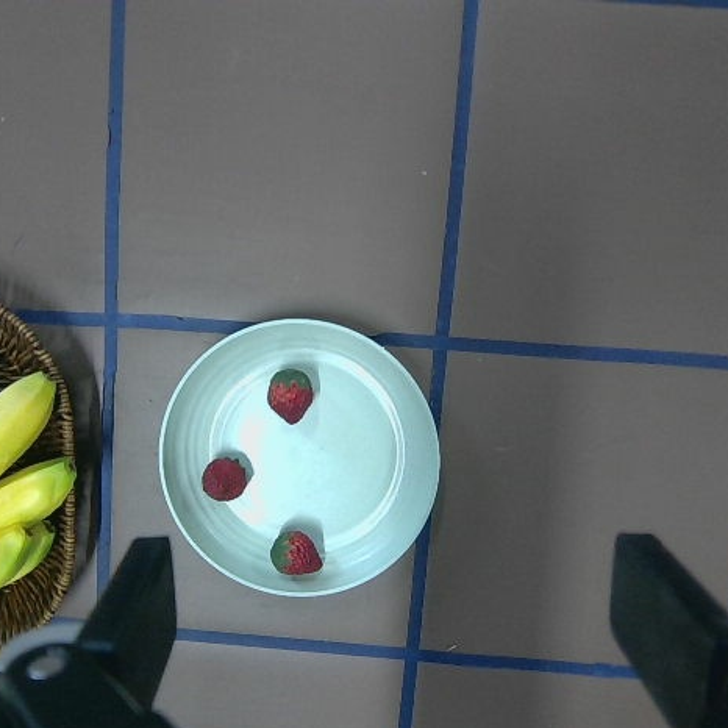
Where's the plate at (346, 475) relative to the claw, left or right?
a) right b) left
b)

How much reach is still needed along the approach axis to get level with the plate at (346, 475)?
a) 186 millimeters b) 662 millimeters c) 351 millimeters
c)

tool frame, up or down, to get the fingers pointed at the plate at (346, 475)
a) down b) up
a)

